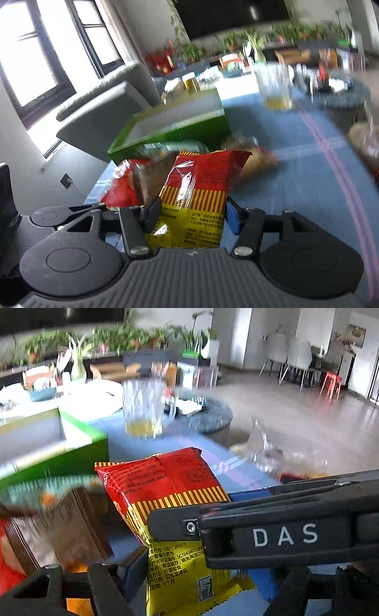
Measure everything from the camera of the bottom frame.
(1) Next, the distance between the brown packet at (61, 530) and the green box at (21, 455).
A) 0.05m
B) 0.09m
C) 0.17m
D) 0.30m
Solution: D
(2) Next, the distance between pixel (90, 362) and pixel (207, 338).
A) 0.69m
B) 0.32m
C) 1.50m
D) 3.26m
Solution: C
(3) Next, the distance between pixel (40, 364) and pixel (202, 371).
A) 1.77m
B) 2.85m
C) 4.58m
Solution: A
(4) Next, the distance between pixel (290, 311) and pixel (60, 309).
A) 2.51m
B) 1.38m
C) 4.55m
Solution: C
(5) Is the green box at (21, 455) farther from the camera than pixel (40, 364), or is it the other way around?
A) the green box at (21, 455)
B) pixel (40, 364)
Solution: B
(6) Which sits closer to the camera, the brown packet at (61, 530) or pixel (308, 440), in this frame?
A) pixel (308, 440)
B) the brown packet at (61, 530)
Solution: B
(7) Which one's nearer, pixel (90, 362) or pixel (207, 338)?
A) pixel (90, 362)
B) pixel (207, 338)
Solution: A
